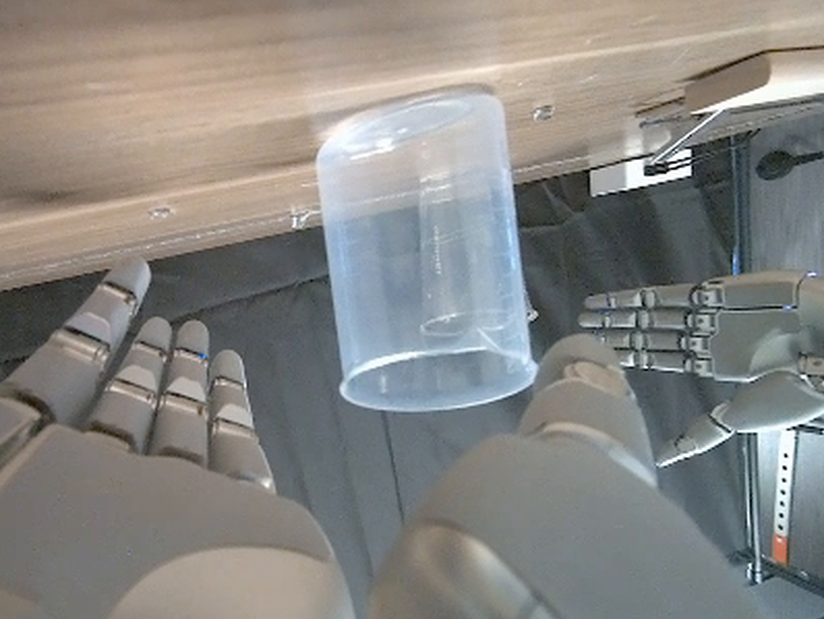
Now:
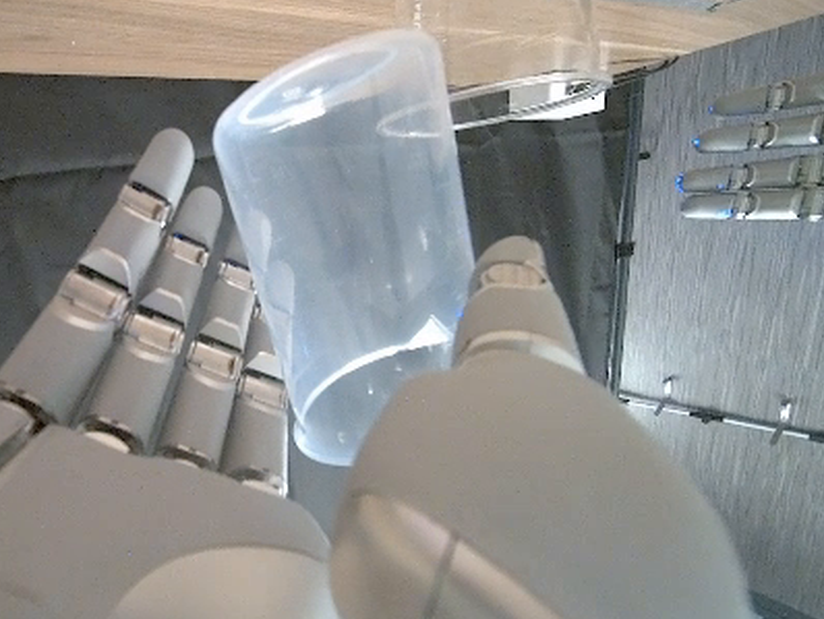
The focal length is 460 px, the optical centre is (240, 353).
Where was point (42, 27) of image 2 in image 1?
[225, 239]
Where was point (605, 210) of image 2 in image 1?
[715, 254]
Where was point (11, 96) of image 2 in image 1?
[199, 261]
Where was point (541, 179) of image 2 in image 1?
[633, 238]
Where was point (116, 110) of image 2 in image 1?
[262, 257]
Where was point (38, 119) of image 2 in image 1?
[215, 272]
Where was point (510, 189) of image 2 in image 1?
[598, 253]
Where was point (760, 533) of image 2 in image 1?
out of view
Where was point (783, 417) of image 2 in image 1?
out of view
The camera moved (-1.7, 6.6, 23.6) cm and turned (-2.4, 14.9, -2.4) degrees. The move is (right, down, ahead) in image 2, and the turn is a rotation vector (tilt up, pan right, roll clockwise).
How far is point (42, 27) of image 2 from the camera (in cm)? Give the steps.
Match in image 1: (225, 239)
Lens distortion: small, but non-square pixels can throw off triangulation
Estimated depth: about 37.0 cm
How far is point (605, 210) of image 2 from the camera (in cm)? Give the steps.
Match in image 1: (715, 254)
Lens distortion: small, but non-square pixels can throw off triangulation
Estimated depth: about 89.3 cm
